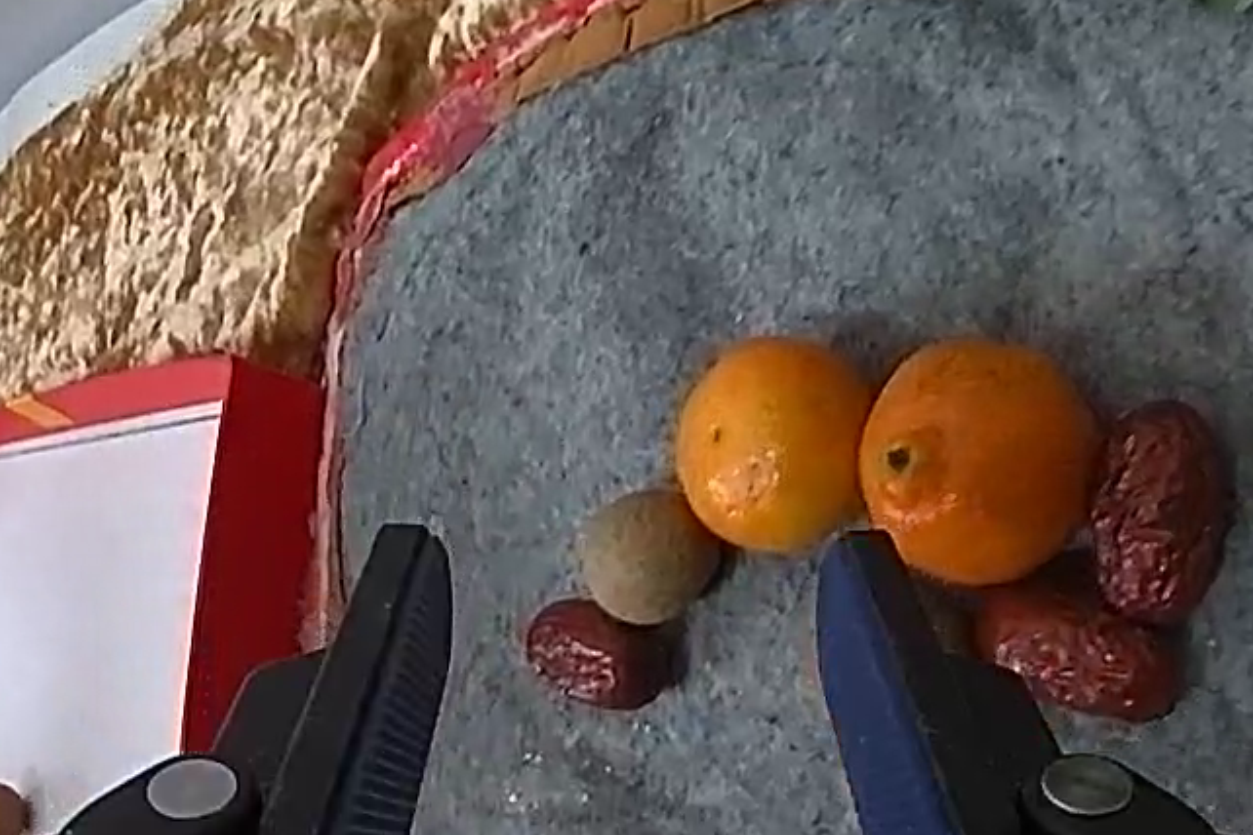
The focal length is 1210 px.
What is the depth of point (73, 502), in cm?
36.1
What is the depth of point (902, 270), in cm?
19.4
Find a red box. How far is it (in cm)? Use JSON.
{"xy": [94, 560], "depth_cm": 33.9}
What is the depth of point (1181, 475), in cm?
14.3
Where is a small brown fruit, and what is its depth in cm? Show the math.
Pixel: (646, 551)
Opposite edges: (600, 511), (691, 602)
Size in pixels = √((691 − 600)² + (602 − 511)²) = 129 px
Real size ≈ 2.2 cm
Distance = focal length × real size ÷ size in pixels = 1210 × 2.2 ÷ 129 = 20.6 cm
